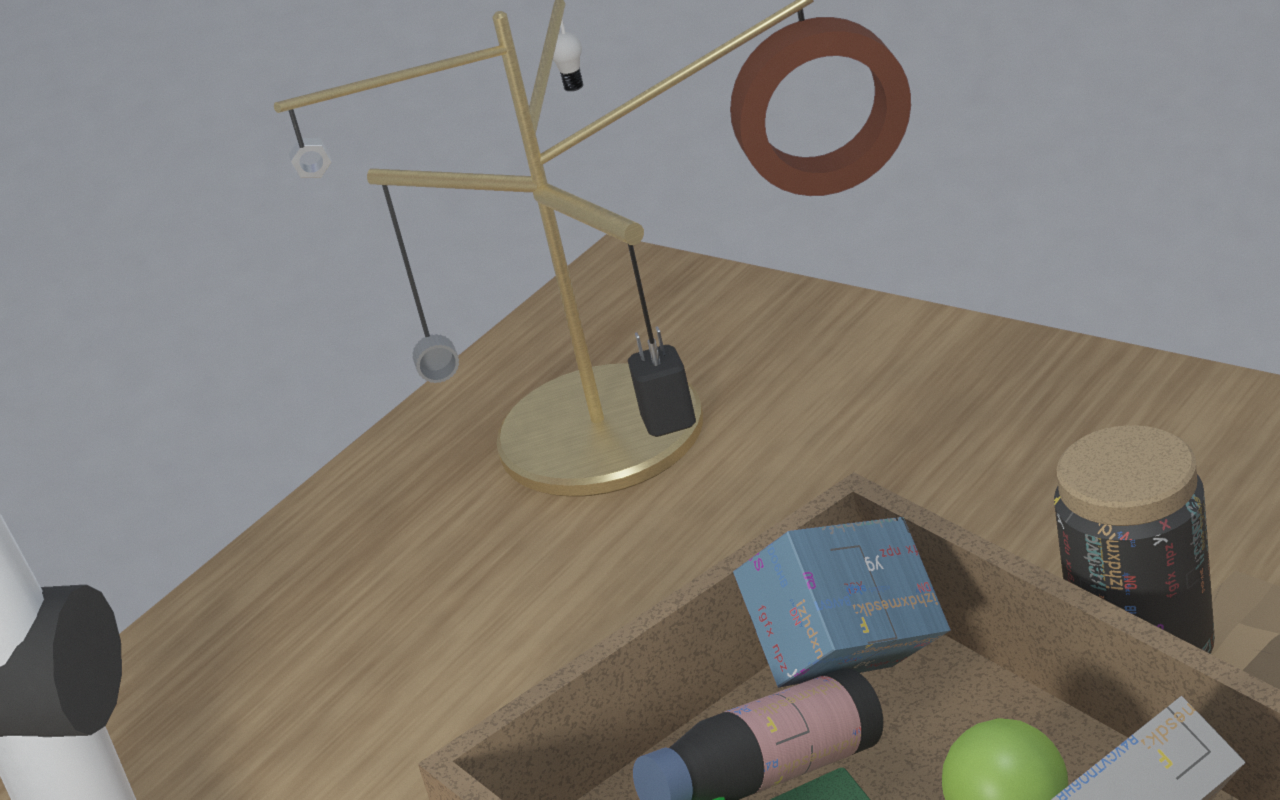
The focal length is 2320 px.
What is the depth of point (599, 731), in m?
1.209
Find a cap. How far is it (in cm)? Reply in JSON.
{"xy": [435, 358], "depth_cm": 151.6}
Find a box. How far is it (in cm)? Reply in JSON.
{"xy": [840, 599], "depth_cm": 115.3}
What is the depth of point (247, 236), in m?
3.168
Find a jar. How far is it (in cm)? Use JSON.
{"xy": [1138, 528], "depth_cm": 114.9}
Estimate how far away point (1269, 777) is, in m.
1.098
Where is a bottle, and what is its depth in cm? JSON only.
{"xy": [765, 741], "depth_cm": 111.8}
